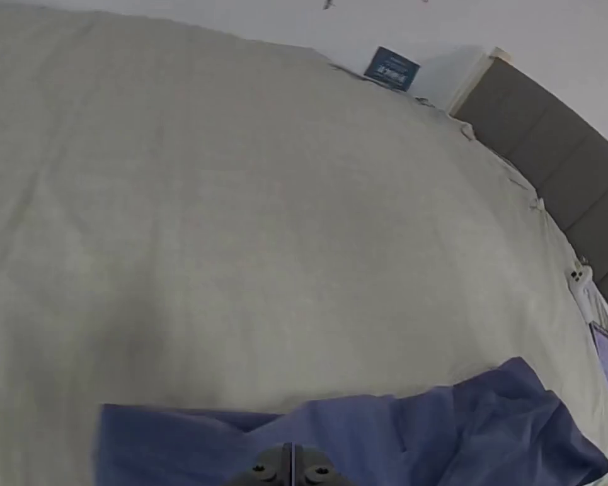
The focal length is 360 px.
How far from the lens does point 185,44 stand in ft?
2.15

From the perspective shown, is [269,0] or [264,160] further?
[269,0]

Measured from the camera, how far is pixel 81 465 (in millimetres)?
147

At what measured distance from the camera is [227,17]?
90.0 cm

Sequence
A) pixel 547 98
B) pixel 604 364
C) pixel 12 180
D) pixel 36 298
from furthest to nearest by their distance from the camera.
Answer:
pixel 547 98, pixel 604 364, pixel 12 180, pixel 36 298

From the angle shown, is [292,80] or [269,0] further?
[269,0]

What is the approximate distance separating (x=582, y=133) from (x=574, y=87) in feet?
2.76

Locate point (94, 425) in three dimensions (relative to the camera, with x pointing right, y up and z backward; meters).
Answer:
(-0.124, -0.103, -0.167)

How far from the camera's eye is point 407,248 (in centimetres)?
43.5

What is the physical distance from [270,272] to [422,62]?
1145 mm

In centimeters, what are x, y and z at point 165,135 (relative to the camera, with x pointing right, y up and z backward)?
(-15.8, 12.8, -38.4)

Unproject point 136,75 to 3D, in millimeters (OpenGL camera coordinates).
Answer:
(-249, 262, -471)

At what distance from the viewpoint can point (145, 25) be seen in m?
0.69

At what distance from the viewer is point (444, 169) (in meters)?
0.69

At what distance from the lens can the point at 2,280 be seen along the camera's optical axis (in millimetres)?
194

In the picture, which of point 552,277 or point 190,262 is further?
point 552,277

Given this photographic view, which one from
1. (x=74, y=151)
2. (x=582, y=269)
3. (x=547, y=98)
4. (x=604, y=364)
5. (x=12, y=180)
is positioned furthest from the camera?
(x=547, y=98)

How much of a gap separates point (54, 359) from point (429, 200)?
538 millimetres

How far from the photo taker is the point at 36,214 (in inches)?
9.53

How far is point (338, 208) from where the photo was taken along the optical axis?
42.5cm

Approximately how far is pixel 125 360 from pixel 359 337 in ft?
0.64

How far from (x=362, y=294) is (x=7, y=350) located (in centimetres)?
30.4

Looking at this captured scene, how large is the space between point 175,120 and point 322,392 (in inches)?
14.07
